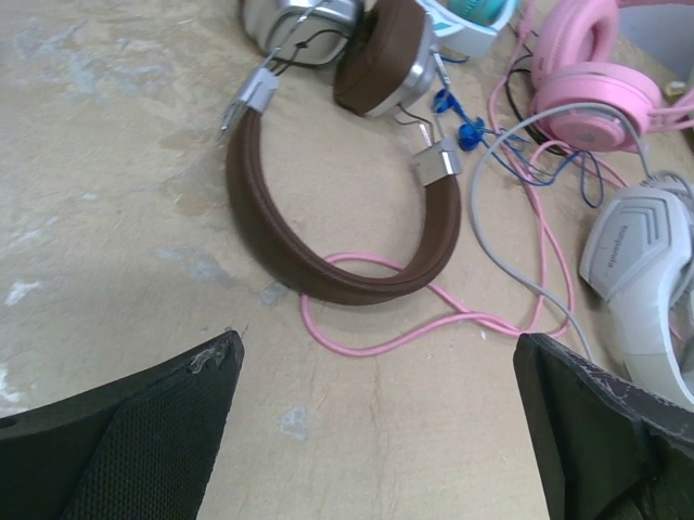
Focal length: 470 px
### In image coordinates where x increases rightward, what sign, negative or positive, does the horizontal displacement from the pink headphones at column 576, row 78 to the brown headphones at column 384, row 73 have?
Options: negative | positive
negative

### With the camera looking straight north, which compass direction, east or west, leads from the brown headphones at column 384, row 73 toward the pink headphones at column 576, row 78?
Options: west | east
east

